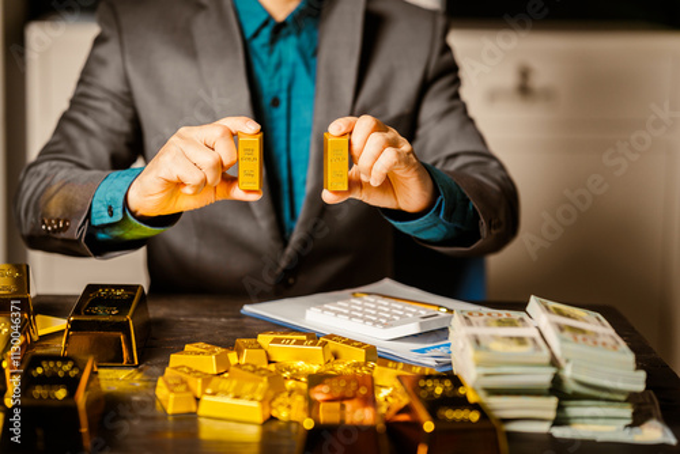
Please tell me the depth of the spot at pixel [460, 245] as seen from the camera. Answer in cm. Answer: I'd estimate 176.4 cm.
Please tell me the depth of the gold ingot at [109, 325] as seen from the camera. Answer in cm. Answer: I'd estimate 124.6 cm.
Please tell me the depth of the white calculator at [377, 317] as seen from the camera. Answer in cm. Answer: I'd estimate 137.6 cm.
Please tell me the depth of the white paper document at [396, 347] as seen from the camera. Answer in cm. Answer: I'd estimate 130.5 cm.
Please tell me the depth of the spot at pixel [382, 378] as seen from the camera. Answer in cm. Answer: I'd estimate 117.7 cm.
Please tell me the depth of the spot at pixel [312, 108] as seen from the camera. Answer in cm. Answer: I'd estimate 203.9 cm.
